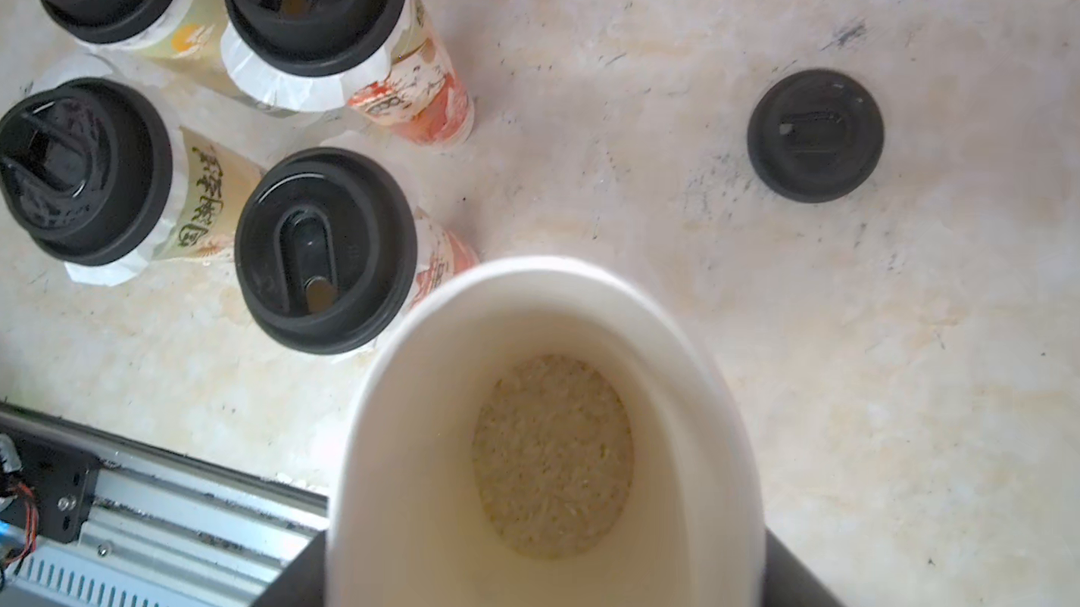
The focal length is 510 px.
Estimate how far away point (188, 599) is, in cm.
42.3
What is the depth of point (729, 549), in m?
0.09
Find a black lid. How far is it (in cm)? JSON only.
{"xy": [324, 235], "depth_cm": 23.0}
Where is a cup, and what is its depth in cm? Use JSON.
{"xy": [329, 42], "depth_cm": 23.9}
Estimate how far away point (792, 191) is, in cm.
36.4
